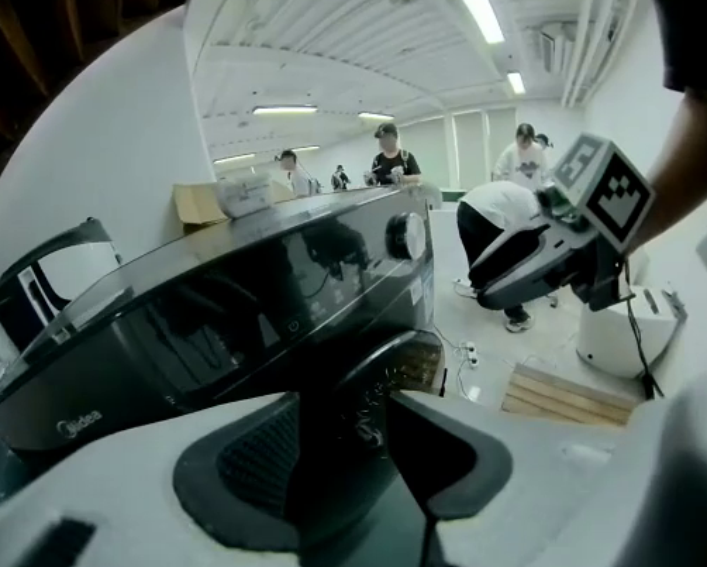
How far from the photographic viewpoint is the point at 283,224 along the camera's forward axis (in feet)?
0.616

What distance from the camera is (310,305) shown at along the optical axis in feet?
0.619

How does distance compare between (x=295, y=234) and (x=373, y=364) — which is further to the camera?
(x=373, y=364)

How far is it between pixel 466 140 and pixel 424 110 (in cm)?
133.4

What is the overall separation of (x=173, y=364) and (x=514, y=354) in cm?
168.8

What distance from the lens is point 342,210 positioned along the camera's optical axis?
0.206 meters

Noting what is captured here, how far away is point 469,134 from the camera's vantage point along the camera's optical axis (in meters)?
4.490

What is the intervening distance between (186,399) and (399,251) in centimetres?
27.5

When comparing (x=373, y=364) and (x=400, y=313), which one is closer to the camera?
(x=373, y=364)

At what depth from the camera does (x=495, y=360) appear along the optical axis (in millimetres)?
1200

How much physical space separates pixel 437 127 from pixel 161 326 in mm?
6737

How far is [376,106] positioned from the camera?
4.124 m

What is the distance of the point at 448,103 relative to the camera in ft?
13.698

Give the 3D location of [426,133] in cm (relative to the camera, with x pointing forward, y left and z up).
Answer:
(501.1, -198.9, 410.4)

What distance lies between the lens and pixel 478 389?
3.404 ft

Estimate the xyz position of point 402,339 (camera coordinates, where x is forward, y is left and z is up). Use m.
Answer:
(0.264, -0.062, -0.071)

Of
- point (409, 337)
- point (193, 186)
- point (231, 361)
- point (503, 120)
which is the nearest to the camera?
point (231, 361)

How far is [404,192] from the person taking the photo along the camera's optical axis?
293 millimetres

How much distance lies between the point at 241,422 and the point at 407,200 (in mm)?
315

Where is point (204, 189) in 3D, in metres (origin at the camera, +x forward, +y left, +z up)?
(0.832, 0.692, 0.447)

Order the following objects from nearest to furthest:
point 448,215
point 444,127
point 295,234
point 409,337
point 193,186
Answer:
point 295,234
point 409,337
point 193,186
point 448,215
point 444,127

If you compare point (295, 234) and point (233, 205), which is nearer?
point (295, 234)

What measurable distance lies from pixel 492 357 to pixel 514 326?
0.434 meters
